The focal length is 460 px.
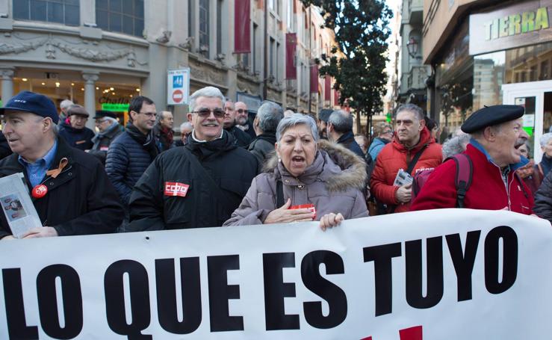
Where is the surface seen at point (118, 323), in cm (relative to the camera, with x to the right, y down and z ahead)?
(-84, 82, 245)

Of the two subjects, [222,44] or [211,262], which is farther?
[222,44]

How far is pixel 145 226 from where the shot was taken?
3066mm

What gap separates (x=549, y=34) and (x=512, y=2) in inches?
45.1

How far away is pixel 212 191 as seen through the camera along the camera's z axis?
10.1 ft

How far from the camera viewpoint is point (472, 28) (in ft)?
33.4

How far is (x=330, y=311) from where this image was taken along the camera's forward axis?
2432 mm

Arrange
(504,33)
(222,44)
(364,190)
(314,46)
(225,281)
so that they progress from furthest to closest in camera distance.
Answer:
(314,46)
(222,44)
(504,33)
(364,190)
(225,281)

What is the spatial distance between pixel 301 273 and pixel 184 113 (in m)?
16.6

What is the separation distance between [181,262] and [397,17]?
220 ft

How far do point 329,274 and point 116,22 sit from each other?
15950 mm

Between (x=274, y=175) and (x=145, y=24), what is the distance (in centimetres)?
1586

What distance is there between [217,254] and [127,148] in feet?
8.23

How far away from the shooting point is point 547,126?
8867mm

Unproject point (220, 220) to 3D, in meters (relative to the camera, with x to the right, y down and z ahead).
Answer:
(-0.37, 0.34, 3.11)

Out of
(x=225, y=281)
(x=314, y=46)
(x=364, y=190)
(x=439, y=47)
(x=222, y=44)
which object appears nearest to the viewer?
(x=225, y=281)

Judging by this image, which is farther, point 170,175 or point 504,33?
point 504,33

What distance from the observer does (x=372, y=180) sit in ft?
15.0

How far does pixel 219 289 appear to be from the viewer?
2482mm

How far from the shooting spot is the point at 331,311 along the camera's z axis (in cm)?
243

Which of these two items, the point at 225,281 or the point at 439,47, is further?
the point at 439,47

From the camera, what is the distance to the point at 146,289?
248 cm

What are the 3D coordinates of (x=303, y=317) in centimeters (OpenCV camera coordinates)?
(15, 77, 244)
